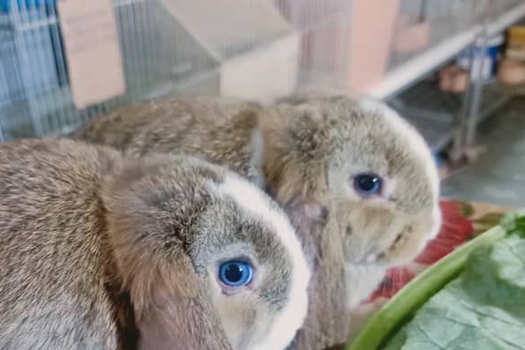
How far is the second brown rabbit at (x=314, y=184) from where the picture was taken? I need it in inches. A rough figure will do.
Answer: Roughly 26 in.
